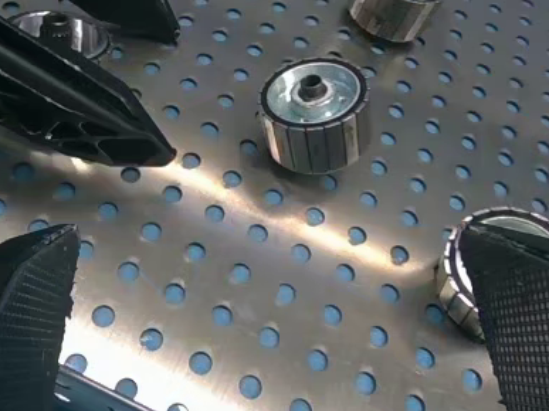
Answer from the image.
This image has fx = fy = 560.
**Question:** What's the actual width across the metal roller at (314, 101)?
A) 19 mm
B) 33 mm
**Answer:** B) 33 mm

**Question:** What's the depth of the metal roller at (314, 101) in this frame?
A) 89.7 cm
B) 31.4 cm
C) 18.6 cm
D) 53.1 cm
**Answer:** C) 18.6 cm

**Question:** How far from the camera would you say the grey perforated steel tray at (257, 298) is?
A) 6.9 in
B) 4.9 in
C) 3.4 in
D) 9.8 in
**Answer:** A) 6.9 in

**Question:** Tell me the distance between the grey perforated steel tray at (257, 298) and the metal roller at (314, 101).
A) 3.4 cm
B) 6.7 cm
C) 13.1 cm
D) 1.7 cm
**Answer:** B) 6.7 cm

